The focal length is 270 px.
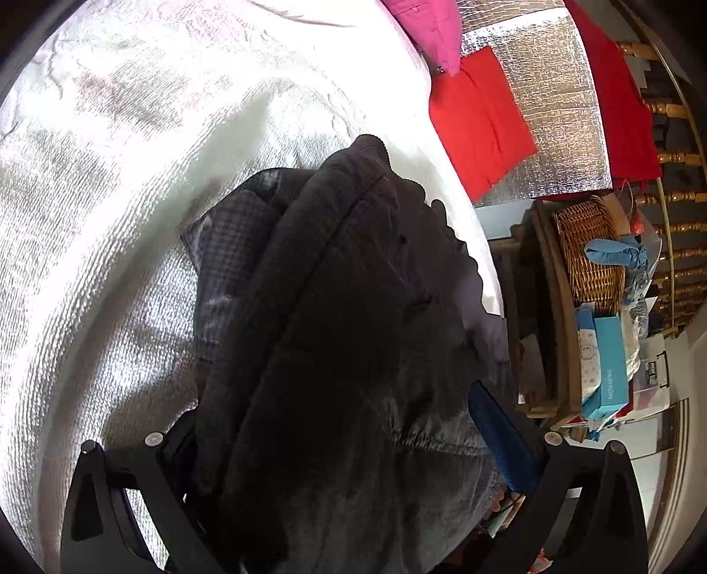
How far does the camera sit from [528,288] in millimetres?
1009

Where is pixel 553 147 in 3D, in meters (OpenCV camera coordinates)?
(0.695, -0.537, 0.620)

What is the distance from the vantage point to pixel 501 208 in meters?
0.95

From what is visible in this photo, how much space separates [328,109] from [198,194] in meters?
0.15

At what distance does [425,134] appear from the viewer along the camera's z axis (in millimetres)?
422

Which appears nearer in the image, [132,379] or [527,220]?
[132,379]

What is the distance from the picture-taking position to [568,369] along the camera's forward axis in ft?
1.81

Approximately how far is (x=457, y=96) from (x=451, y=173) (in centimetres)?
26.8

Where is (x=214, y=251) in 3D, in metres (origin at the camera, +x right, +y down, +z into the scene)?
(-0.051, -0.019, 0.090)

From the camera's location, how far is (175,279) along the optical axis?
9.1cm

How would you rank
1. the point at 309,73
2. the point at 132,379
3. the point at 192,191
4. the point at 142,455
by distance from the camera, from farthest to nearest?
1. the point at 309,73
2. the point at 192,191
3. the point at 132,379
4. the point at 142,455

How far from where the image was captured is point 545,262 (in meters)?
0.75

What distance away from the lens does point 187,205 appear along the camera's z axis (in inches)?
3.64

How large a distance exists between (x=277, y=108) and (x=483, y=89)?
75.2 centimetres

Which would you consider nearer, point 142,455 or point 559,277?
point 142,455

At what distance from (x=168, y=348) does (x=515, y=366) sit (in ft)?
3.46

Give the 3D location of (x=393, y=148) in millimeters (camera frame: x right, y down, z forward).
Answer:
(49, -183, 282)

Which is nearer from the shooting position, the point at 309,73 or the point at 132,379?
the point at 132,379

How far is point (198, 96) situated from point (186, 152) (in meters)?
0.04

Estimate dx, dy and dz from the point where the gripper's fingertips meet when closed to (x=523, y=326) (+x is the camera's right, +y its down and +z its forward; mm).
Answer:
(726, 62, 852)

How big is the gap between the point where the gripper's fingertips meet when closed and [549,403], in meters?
0.82

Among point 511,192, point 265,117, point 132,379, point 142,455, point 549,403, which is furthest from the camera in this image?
point 511,192

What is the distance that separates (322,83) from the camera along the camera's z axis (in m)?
0.19

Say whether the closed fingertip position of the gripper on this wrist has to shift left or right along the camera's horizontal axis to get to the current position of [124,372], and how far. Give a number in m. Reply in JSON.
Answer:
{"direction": "left", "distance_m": 0.080}

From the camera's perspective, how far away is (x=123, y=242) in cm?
6.8

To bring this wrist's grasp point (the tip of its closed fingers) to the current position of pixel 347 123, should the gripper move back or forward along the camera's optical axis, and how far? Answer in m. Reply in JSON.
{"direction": "forward", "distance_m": 0.075}

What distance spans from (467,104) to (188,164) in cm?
76.3
